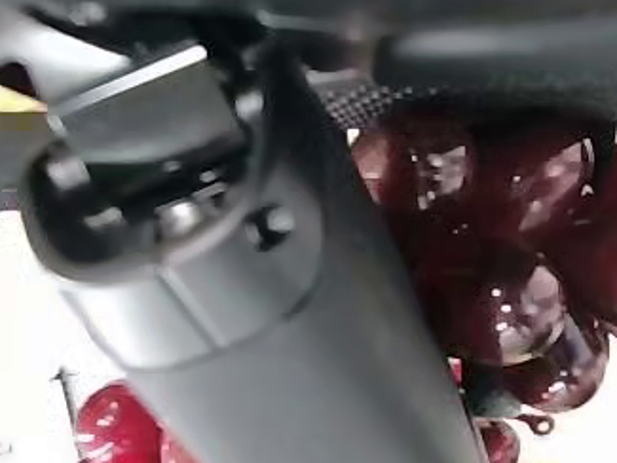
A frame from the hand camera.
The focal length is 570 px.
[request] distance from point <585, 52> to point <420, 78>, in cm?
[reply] 1.7
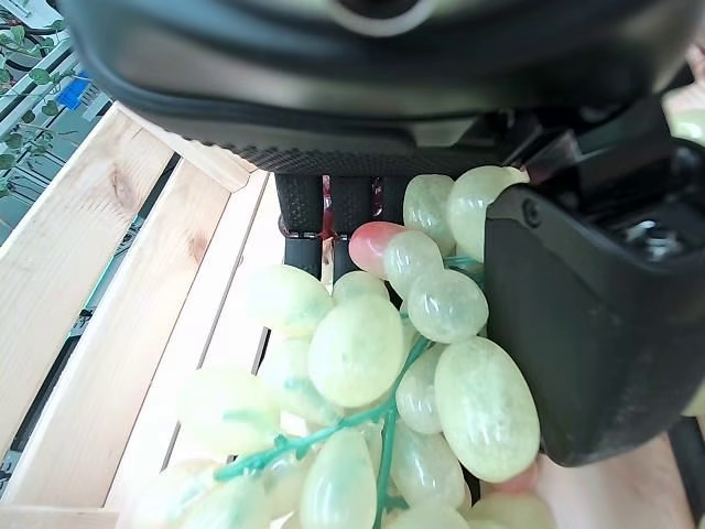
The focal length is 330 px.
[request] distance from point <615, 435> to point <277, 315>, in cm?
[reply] 8.1
